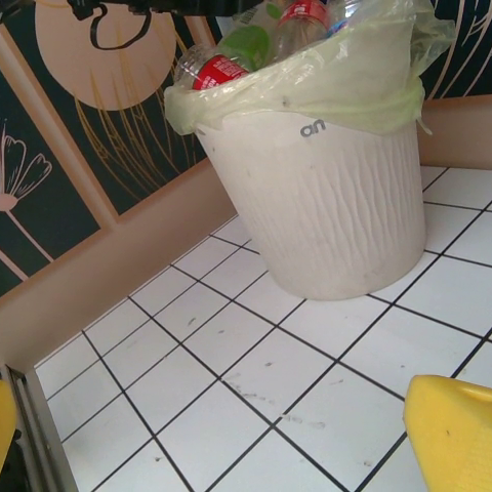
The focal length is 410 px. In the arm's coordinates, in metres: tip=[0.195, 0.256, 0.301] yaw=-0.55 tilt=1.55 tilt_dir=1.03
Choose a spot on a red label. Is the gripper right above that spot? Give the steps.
Red label: pixel (218, 71)
Spot straight below the gripper: below the image
Offset right in the image ≈ 0.033 m
Offset up in the image ≈ 0.412 m
Image right, in the arm's axes = (cos(yaw), sin(yaw)) = (cos(-0.55), sin(-0.55)) = (0.853, -0.523)
Image up, in the arm's axes = (-sin(yaw), cos(yaw)) = (0.523, 0.853)
Move = offset right * image right + offset up * image up = 0.033 * (0.853, -0.523) + 0.412 * (0.523, 0.853) = (0.244, 0.334) m
New position = tip + move = (0.195, 0.256) + (0.244, 0.334) = (0.439, 0.590) m
Distance to move = sqrt(0.244^2 + 0.334^2) = 0.414 m
Lined up (within 0.02 m)? 0.414 >= 0.02, so no
